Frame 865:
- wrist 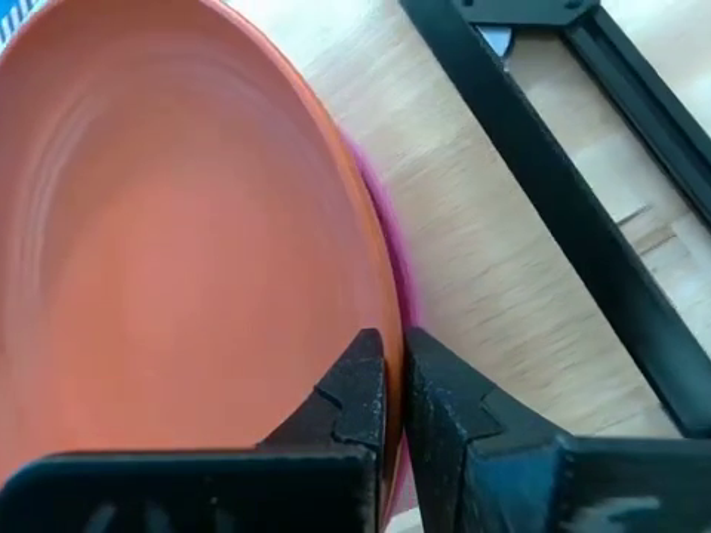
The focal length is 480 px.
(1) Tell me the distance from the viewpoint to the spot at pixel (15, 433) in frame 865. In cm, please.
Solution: About 17.1 centimeters.
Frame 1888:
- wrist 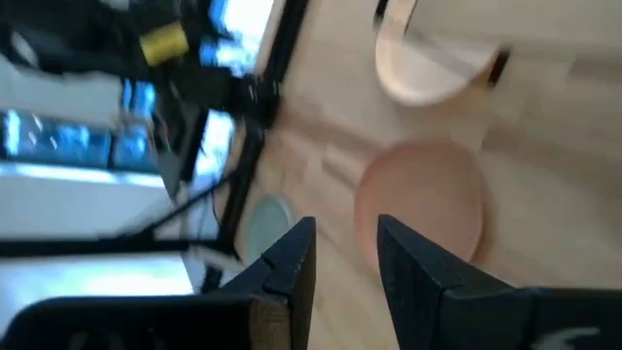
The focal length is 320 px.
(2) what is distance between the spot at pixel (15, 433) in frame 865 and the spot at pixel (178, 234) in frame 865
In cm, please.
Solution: About 9.8 centimeters.
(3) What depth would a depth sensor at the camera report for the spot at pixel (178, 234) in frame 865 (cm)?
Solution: About 15.7 centimeters.
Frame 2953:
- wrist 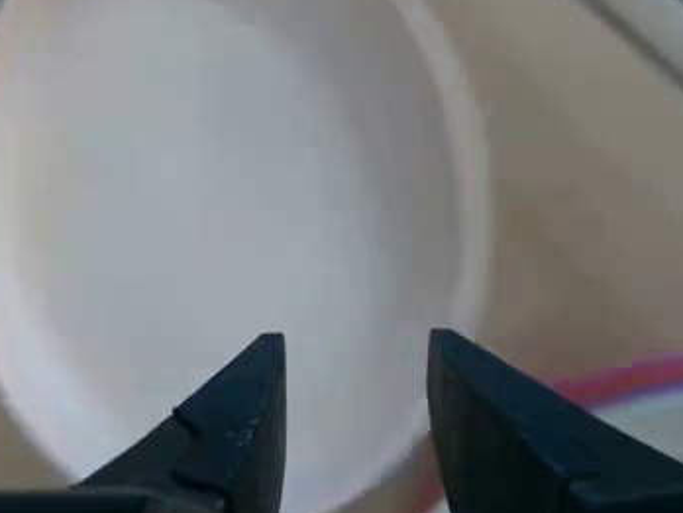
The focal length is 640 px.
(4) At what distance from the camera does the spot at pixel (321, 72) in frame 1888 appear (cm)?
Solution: About 60.2 centimeters.
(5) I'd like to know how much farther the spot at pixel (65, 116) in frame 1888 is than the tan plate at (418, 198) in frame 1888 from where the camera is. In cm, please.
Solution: About 231.7 centimeters.
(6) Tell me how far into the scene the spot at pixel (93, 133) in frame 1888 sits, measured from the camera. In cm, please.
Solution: About 297.6 centimeters.
